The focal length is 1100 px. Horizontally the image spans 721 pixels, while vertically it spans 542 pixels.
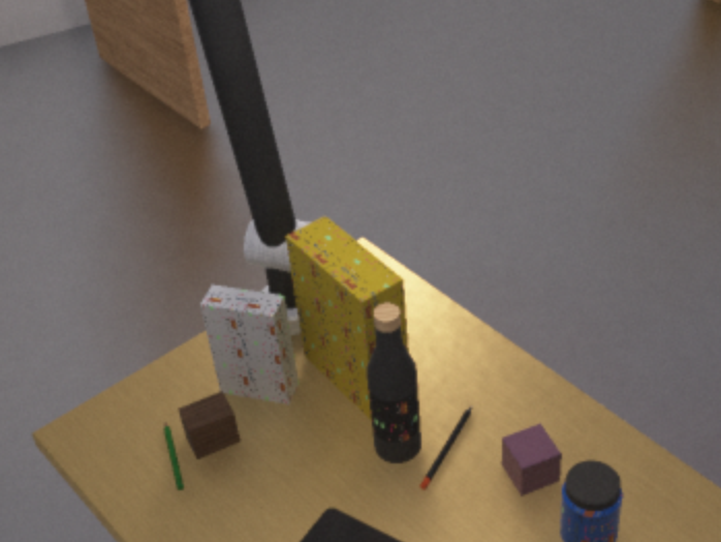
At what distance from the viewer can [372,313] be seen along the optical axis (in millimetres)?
1312

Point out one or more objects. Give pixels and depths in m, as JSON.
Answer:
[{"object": "block", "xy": [531, 460], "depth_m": 1.299}]

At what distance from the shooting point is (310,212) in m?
2.90

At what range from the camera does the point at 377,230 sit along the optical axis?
9.243 feet

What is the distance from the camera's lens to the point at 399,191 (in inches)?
115.54

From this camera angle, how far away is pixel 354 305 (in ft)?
4.30

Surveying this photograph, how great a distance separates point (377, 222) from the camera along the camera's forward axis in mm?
2843

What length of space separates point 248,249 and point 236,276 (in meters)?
1.24

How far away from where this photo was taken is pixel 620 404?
231.4 centimetres

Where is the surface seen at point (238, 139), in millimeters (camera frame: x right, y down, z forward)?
(-146, -158, 1337)

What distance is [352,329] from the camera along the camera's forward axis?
135.2cm

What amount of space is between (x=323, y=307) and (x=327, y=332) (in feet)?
0.14

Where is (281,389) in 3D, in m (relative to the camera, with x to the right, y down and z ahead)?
(-0.102, 0.155, 1.454)
